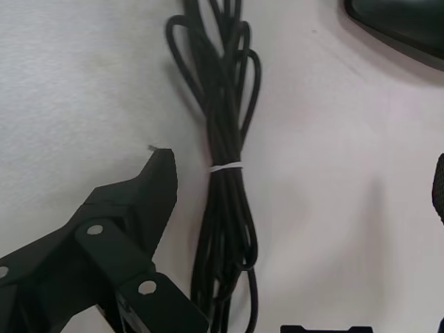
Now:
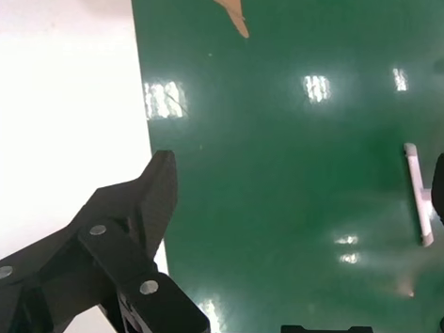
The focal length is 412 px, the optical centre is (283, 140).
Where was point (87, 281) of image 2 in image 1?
on the gripper
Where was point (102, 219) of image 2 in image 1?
on the gripper
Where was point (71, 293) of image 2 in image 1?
on the gripper
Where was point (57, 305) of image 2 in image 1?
on the gripper
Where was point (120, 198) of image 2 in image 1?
on the gripper
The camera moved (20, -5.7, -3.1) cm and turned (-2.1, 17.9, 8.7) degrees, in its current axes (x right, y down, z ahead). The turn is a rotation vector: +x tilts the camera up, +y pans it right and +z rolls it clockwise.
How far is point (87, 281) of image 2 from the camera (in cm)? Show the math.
In image 1: it moves with the camera, so can't triangulate
Estimated depth ≈ 9.8 cm
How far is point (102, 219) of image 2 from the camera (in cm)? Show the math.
In image 1: it moves with the camera, so can't triangulate
Estimated depth ≈ 10.4 cm
